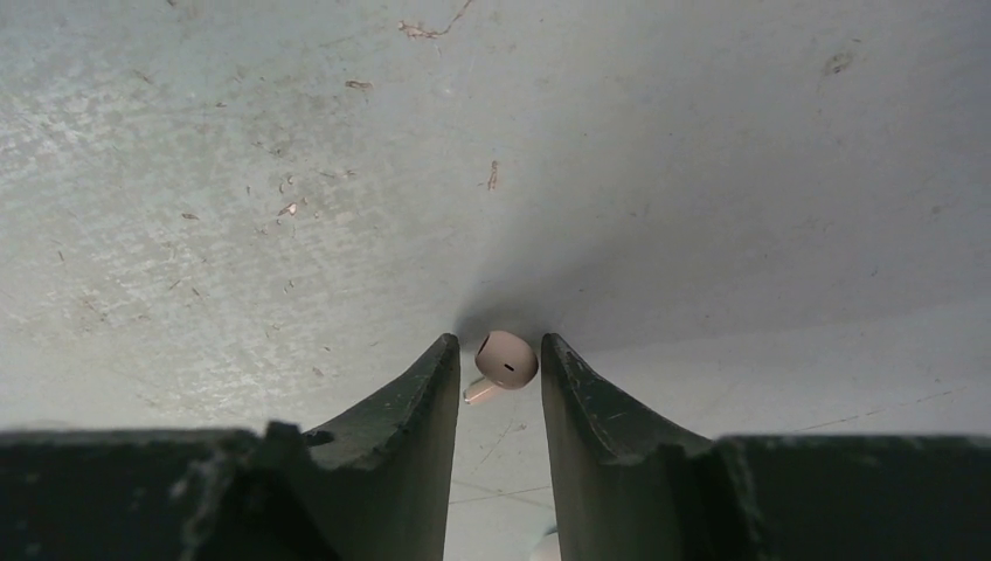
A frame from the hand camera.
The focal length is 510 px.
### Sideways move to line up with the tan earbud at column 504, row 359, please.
It's 2 millimetres right.

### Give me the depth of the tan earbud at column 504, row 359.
That's 144 millimetres.

